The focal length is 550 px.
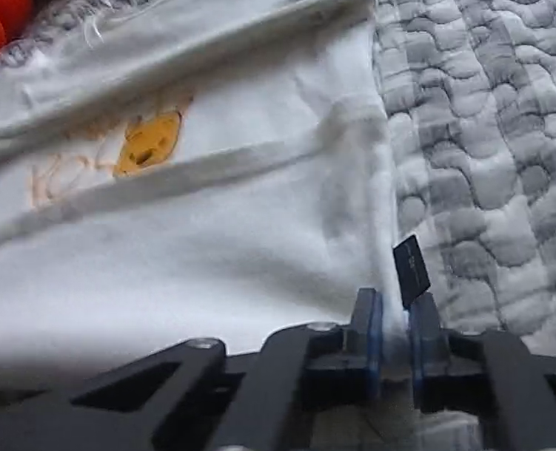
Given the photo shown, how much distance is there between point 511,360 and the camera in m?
0.081

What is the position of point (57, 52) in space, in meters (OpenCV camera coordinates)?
(-0.207, -0.149, 0.457)

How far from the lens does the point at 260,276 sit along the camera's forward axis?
20.8 centimetres

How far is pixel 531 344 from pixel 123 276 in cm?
17.4

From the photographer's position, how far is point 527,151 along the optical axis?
19.0 centimetres

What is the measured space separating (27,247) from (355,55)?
0.214 m

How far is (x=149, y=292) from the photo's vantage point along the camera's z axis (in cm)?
22.8

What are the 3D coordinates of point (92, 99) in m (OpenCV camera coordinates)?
(-0.128, -0.080, 0.350)

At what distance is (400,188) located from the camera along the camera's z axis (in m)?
0.206

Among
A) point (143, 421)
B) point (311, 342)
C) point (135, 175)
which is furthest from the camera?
point (135, 175)

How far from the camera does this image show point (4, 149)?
0.384 metres

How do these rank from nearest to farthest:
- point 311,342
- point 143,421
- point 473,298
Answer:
1. point 143,421
2. point 311,342
3. point 473,298

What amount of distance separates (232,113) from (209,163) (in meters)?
0.035

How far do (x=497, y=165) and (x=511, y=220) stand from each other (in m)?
0.027

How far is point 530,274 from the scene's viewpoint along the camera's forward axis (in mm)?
162

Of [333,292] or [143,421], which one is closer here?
[143,421]

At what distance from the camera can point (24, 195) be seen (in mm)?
340

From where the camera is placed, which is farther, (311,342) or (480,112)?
(480,112)

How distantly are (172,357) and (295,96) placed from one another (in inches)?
7.85

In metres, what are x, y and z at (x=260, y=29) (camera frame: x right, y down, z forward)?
(-0.013, -0.111, 0.303)

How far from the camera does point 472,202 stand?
0.189 metres

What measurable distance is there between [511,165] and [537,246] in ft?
0.125

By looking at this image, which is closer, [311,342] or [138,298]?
[311,342]
